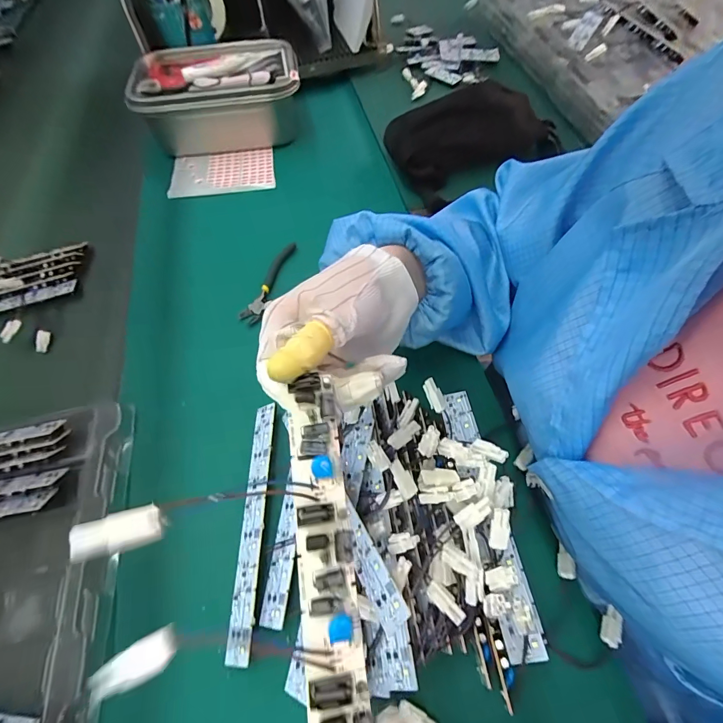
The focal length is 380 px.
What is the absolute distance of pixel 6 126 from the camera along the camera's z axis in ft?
2.29

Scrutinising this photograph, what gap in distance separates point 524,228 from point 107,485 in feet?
1.35

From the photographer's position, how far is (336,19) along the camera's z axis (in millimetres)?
764

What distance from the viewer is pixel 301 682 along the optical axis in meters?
0.26

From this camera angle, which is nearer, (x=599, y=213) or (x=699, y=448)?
(x=699, y=448)

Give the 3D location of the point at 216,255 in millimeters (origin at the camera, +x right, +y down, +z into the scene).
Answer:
(-222, -161, 576)

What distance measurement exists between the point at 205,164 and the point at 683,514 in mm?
680

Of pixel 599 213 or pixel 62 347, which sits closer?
pixel 599 213

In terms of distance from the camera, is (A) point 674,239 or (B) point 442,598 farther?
(B) point 442,598

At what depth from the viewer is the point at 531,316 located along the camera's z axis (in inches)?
12.11

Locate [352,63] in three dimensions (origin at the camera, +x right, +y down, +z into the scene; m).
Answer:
(-0.017, -0.534, 0.679)

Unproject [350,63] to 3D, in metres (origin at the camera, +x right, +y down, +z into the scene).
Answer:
(-0.020, -0.533, 0.677)

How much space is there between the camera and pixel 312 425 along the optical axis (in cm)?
18.5

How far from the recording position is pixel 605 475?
0.18 meters

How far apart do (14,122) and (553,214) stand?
0.96 meters

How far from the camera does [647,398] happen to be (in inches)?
7.74

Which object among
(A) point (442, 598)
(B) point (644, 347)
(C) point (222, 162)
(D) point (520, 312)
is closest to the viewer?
(B) point (644, 347)

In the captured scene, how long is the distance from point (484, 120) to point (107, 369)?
0.56 metres

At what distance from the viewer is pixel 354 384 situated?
206 mm

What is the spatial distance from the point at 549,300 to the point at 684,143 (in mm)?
111

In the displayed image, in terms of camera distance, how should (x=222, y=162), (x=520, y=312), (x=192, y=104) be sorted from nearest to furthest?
(x=520, y=312)
(x=192, y=104)
(x=222, y=162)

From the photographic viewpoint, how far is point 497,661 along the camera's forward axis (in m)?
0.25

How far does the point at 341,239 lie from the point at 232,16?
773 mm
